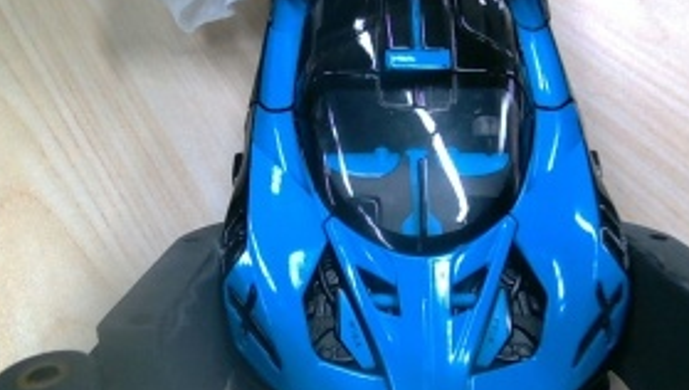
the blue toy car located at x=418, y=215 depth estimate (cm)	8
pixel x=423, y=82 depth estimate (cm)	9
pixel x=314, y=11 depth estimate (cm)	10
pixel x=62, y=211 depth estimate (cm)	12
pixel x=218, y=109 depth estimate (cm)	14
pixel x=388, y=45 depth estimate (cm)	9
